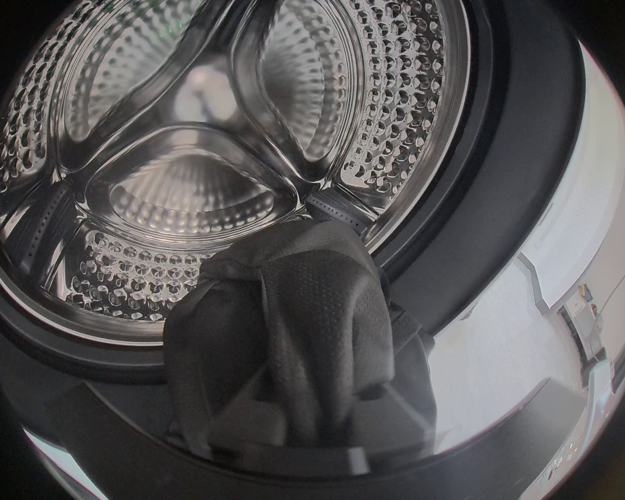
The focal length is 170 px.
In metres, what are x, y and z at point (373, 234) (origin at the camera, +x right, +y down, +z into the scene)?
(0.052, -0.012, 0.137)

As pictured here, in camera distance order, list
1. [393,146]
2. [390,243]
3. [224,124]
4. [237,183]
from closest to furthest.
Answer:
[390,243] → [224,124] → [393,146] → [237,183]

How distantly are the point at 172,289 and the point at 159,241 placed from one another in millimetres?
95

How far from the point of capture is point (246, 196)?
10.69 inches

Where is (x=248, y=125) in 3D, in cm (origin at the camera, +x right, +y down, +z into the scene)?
(-8.7, -16.9, 19.1)

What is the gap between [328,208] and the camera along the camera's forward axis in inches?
9.94

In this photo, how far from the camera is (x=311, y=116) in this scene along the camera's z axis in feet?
0.767

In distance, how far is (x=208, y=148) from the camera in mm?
189

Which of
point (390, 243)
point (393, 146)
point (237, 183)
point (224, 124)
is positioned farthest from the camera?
point (237, 183)

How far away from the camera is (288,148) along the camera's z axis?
0.249m

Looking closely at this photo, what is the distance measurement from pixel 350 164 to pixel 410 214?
8.52 inches

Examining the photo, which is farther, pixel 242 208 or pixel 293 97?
pixel 242 208

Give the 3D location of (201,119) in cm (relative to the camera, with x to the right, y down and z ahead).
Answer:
(-14.1, -16.5, 15.6)

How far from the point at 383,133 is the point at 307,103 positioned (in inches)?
5.04

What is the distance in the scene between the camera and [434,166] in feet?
0.317

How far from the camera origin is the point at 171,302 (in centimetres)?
18.4

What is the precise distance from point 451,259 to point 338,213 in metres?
0.167

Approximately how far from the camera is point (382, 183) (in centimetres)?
24.0

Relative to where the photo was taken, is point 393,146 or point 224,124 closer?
point 224,124

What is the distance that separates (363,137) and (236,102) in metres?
0.205

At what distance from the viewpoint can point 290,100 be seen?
0.196m

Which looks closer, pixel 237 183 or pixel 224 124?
pixel 224 124

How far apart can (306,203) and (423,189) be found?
22.8cm
